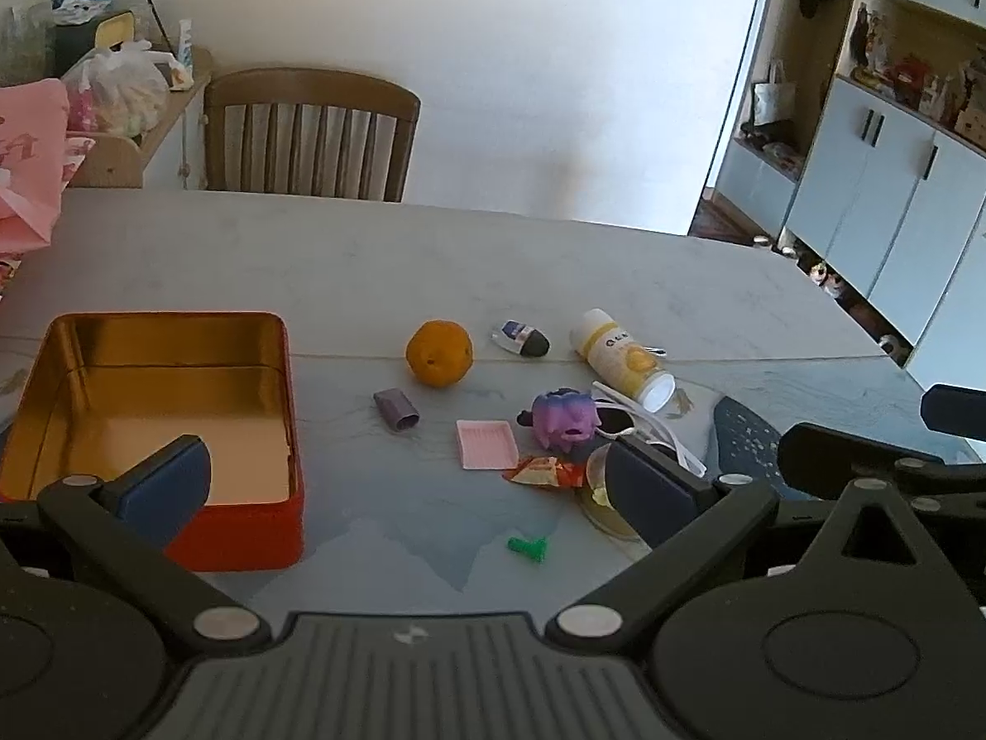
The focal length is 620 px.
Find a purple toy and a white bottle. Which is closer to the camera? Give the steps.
Purple toy: at (564, 419), depth: about 43.7 cm
White bottle: at (615, 355), depth: about 51.7 cm
Depths: 43.7 < 51.7
Closer to the camera: purple toy
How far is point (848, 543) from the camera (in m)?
0.063
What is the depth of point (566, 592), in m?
0.354
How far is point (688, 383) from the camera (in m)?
0.555
